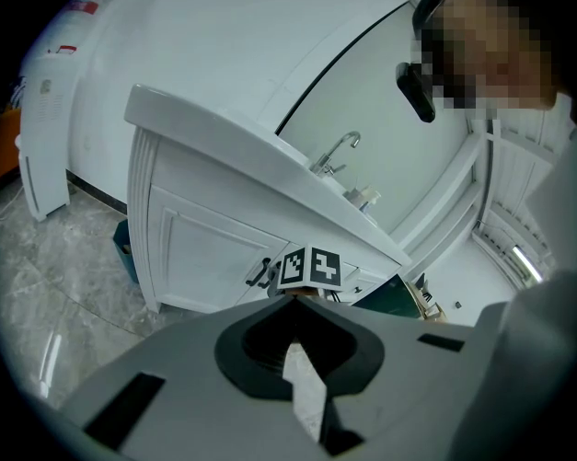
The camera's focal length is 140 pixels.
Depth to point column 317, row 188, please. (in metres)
0.200 meters

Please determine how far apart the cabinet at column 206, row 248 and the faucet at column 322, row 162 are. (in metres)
0.592 meters

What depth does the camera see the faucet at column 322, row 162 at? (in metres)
0.603 meters

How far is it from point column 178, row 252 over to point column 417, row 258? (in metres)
2.865 meters

